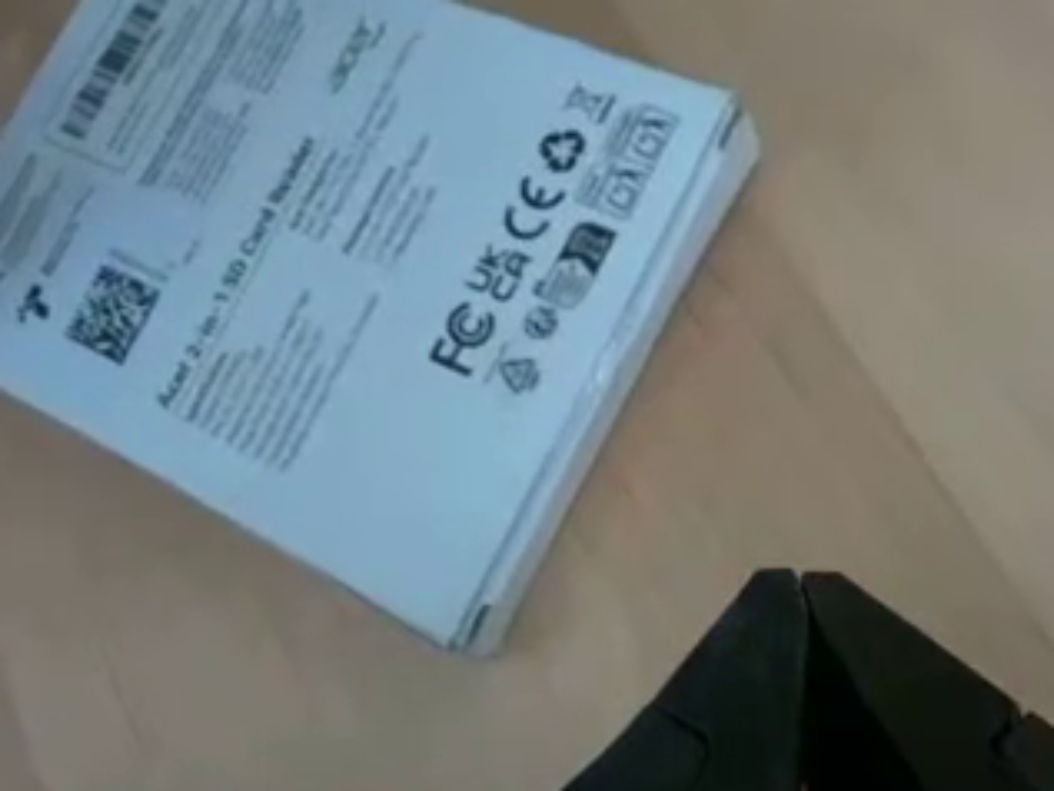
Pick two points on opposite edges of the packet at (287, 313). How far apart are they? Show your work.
Physical size ≈ 8.1 cm
Endpoints: (191, 496), (452, 5)
Size in the image = √((452 − 191)² + (496 − 5)²) = 556 px
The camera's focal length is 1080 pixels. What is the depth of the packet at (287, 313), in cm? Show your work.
Distance = focal length × physical size / size in the image = 1080 × 8.1 / 556 = 15.7 cm
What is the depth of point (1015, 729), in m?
0.07
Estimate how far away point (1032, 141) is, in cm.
15.0
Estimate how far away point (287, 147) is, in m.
0.16
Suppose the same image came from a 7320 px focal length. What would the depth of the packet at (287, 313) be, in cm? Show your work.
Distance = focal length × physical size / size in the image = 7320 × 8.1 / 556 = 106.6 cm
